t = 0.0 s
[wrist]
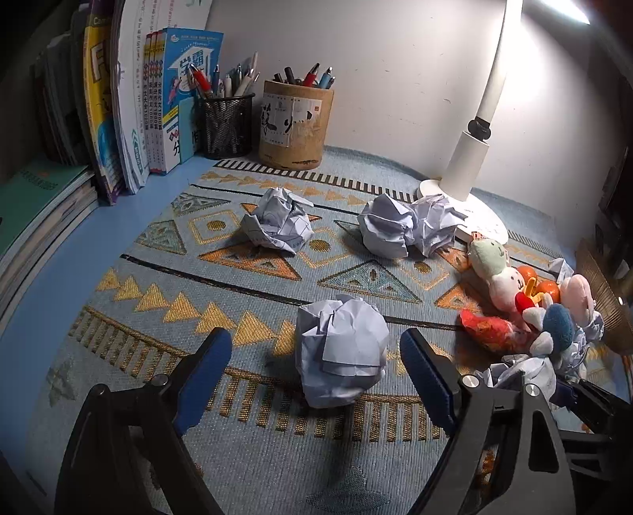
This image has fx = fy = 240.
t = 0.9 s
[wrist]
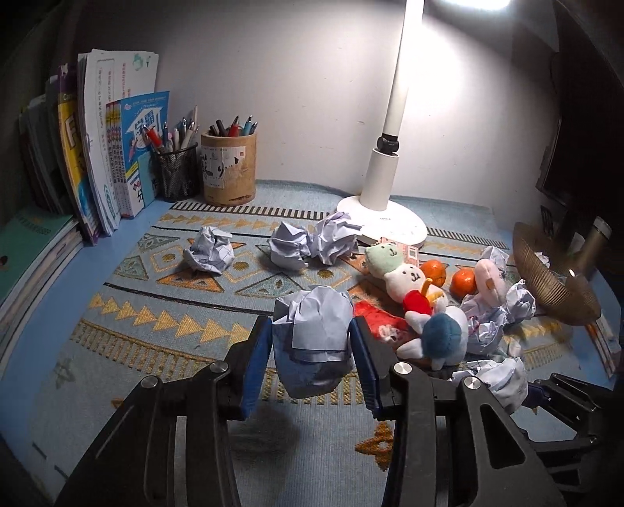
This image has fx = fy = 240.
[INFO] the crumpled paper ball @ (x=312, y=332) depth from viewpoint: 104 mm
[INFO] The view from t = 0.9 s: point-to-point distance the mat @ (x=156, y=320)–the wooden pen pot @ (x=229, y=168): 252 mm
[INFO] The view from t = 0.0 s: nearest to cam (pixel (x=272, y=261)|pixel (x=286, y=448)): pixel (x=286, y=448)
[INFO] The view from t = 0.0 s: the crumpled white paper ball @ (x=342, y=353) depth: 101 mm
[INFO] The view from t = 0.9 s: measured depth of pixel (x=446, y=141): 379 mm
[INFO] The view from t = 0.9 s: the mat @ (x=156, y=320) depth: 200 mm
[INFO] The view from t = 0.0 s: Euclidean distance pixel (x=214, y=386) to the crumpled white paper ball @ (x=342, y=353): 58 mm
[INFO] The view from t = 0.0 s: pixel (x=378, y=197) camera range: 206 mm
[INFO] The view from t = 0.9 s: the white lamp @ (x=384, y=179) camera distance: 363 mm
